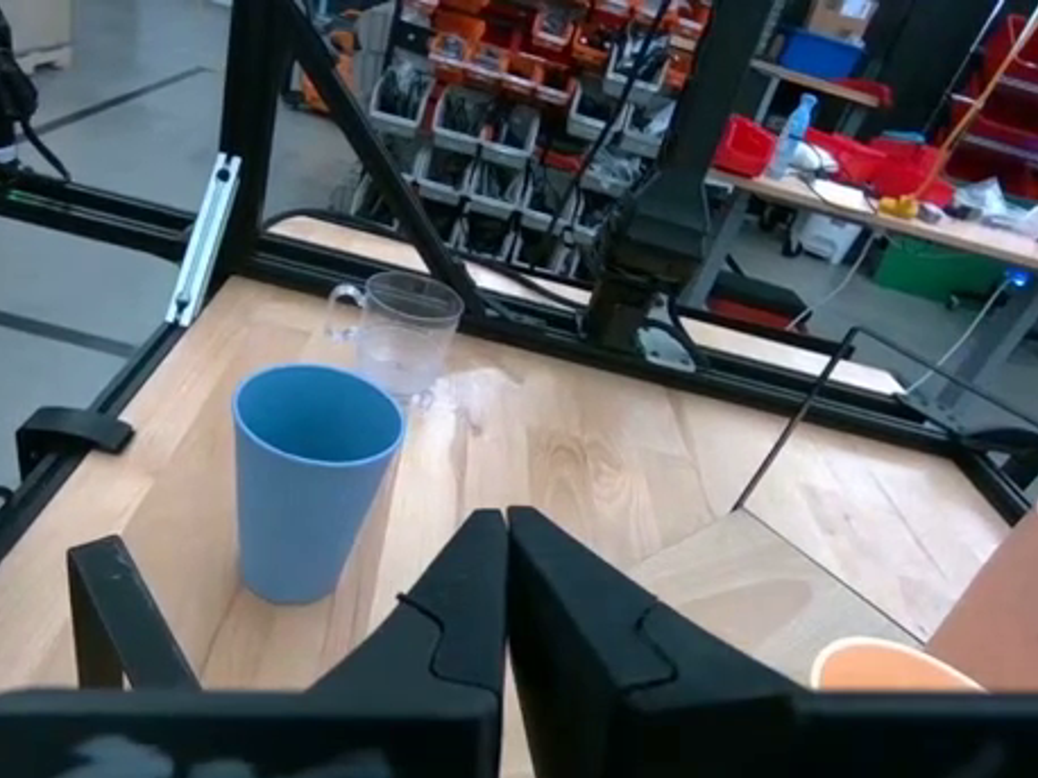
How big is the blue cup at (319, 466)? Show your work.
Real span ≈ 12.1 cm
Opposite edges: (319, 366), (319, 599)
Apparent span = 599 − 366 = 233 px
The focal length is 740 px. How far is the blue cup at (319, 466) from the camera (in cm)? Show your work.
Depth = focal length × real span ÷ apparent span = 740 × 12.1 ÷ 233 = 38.4 cm
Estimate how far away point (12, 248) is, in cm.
229.3
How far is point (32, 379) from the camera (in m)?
1.784
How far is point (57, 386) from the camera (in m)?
1.782
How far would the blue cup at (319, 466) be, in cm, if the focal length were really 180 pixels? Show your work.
Depth = focal length × real span ÷ apparent span = 180 × 12.1 ÷ 233 = 9.3 cm
